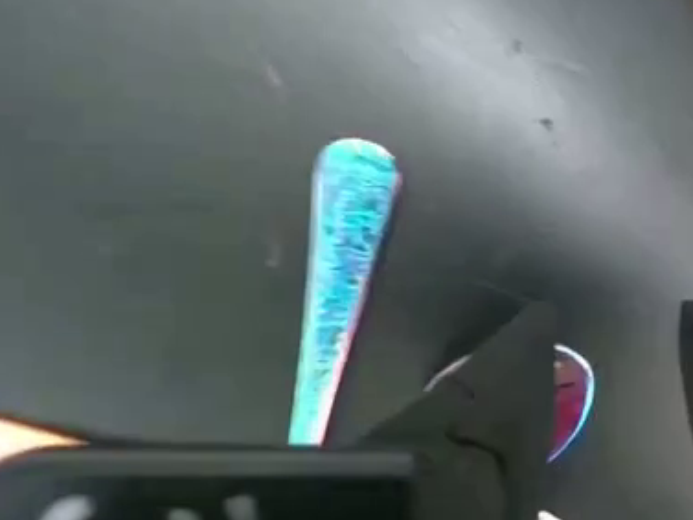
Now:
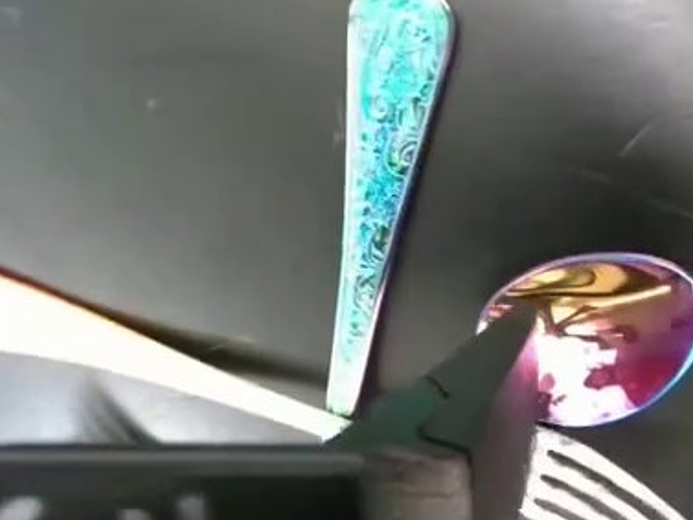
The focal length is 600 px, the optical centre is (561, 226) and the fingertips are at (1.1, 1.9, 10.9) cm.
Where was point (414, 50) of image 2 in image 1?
[368, 193]
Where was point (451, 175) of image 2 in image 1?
[387, 287]
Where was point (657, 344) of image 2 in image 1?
[558, 405]
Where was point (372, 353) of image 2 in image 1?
[325, 437]
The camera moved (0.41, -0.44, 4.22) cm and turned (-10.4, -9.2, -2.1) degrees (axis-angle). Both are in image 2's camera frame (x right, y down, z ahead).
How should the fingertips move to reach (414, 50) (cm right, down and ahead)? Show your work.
Same point in image 1: (368, 193)
Lens distortion: small
With the camera's turn undone = (368, 193) rotated by (10.4, 9.2, 2.1) degrees = (470, 79)
Disparity in x = 470 - 414 = 56 px
Pixels from centre = 470 - 561 = -91 px
Depth = (focal length * move right - pixels from centre * move ahead) / disparity = (600 * 0.41 - (-91) * 4.22) / 56 = (246 - (-384.02)) / 56 = 630.02 / 56 = 11.3 cm
Right of the camera = (x - centre x) * depth / focal length = (414 - 561) * 11.3 / 600 = -2.8 cm
Down from the camera = (y - centre y) * depth / focal length = (50 - 226) * 11.3 / 600 = -3.3 cm
Offset = (right, down, depth) - fingertips = (-2.8, -3.3, 11.3) - (1.1, 1.9, 10.9) = (-3.9, -5.2, 0.4) cm
Would the fingertips close on that exact spot? no
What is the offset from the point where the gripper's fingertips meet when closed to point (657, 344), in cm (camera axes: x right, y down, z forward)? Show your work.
Same point in image 1: (558, 405)
Lens distortion: small
With the camera's turn undone = (558, 405) rotated by (10.4, 9.2, 2.1) degrees = (649, 294)
Disparity in y = 294 - 344 = -50 px
Pixels from centre = 294 - 226 = 68 px
Depth = (focal length * move down - pixels from centre * move ahead) / disparity = (600 * (-0.44) - 68 * 4.22) / (-50) = (-264 - 286.96) / (-50) = -550.96 / (-50) = 11.0 cm
Right of the camera = (x - centre x) * depth / focal length = (657 - 561) * 11.0 / 600 = 1.8 cm
Down from the camera = (y - centre y) * depth / focal length = (344 - 226) * 11.0 / 600 = 2.2 cm
Offset = (right, down, depth) - fingertips = (1.8, 2.2, 11.0) - (1.1, 1.9, 10.9) = (0.7, 0.3, 0.1) cm
Would the fingertips close on that exact spot? yes
